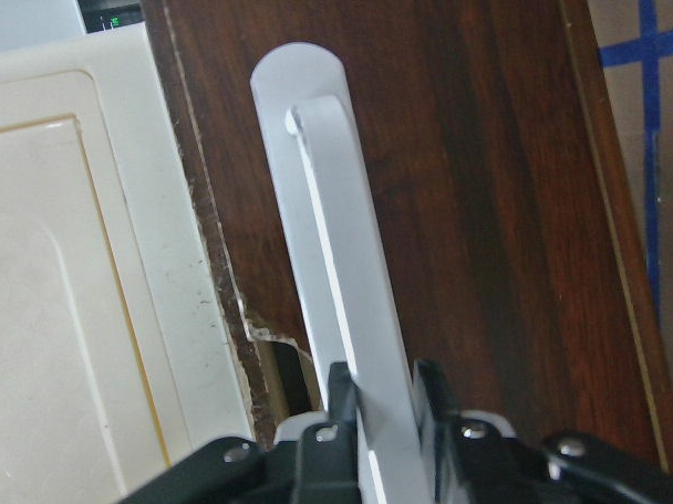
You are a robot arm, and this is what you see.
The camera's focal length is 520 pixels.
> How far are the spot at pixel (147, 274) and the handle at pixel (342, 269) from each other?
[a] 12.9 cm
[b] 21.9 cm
a
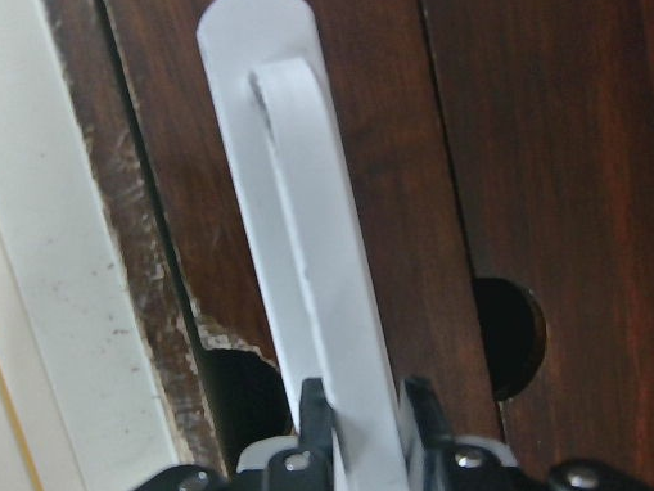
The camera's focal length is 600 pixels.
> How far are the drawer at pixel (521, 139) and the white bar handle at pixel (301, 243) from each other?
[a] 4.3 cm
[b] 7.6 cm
b
